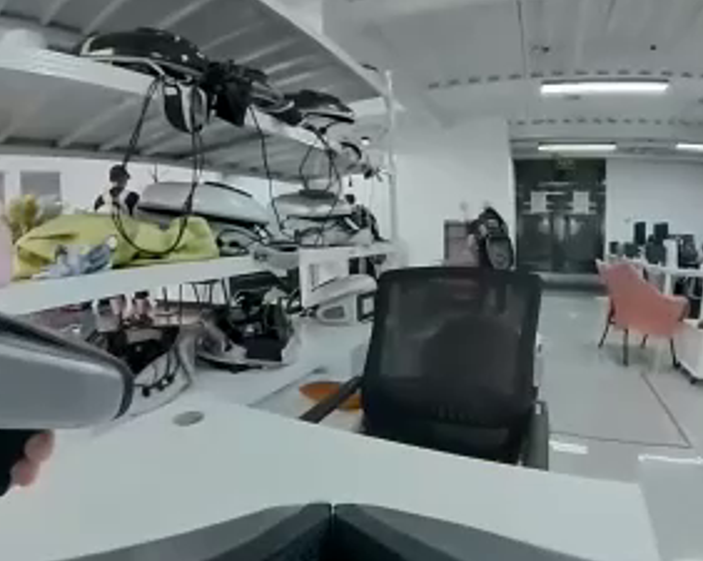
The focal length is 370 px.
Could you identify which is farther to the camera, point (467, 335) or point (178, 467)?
point (467, 335)

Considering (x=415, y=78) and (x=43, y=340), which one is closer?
(x=43, y=340)

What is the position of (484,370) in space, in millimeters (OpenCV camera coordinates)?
(362, 237, 972)

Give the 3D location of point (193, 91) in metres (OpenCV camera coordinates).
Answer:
(-0.366, -0.456, 0.812)

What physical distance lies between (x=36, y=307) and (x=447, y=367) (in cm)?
97.3

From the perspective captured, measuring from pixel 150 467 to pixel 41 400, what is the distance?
18.93 inches

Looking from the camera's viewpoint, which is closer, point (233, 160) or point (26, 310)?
point (26, 310)

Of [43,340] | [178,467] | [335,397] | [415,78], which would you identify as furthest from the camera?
[415,78]

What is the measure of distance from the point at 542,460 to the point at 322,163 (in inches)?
52.66

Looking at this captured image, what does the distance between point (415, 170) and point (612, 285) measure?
10.617 feet

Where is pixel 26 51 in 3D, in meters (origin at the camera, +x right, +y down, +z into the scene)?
(-0.559, -0.423, 0.484)

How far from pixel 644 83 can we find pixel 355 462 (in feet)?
13.447

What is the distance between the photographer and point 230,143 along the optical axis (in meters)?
1.314

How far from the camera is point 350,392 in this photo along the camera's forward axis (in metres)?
1.049

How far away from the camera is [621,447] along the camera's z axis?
1.669 meters

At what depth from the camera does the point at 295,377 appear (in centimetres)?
124.6

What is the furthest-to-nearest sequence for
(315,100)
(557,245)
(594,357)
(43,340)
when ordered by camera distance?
(557,245) > (594,357) > (315,100) > (43,340)

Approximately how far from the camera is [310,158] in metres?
1.523

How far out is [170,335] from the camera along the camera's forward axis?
1078 millimetres

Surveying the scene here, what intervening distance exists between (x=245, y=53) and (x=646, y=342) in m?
4.327

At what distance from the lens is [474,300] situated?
1.038 metres

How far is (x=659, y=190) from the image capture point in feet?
15.592

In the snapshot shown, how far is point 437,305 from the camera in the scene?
1086 millimetres
